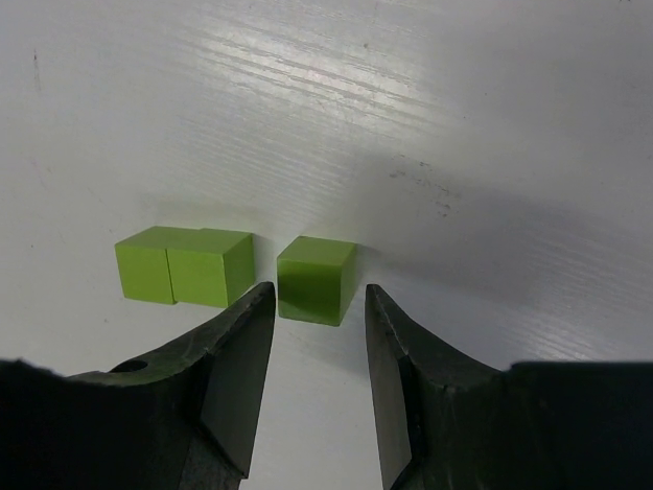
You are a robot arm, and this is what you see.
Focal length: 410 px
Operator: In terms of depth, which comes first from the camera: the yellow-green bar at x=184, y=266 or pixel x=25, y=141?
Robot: yellow-green bar at x=184, y=266
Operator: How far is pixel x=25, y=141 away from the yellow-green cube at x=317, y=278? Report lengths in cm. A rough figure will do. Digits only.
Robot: 16
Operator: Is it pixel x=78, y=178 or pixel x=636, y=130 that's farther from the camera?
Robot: pixel x=78, y=178
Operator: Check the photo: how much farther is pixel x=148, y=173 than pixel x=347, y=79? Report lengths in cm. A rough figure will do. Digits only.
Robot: 4
